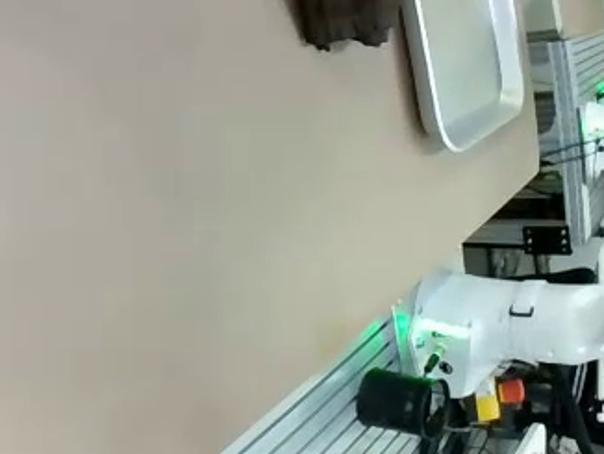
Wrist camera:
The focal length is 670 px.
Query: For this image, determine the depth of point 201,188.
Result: Depth: 43.4 cm.
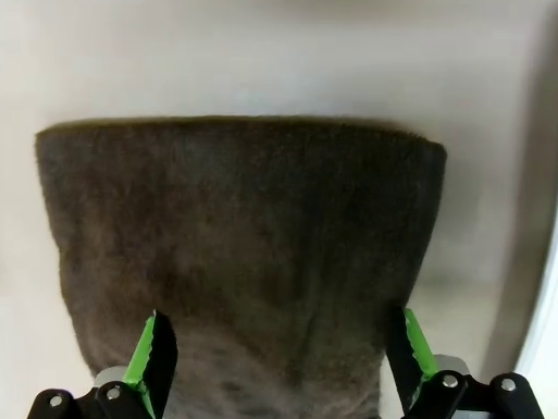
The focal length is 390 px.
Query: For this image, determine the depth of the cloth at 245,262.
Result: Depth: 15.0 cm.
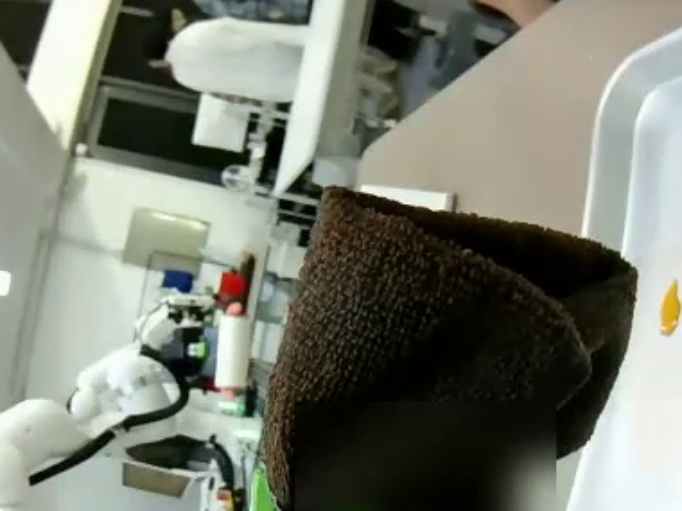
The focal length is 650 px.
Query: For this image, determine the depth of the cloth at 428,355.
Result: Depth: 11.3 cm.
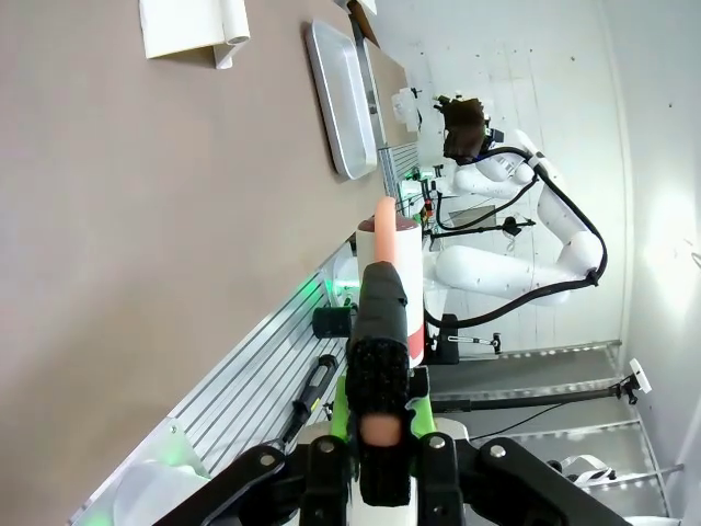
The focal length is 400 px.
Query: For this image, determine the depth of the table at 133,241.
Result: Depth: 32.1 cm.
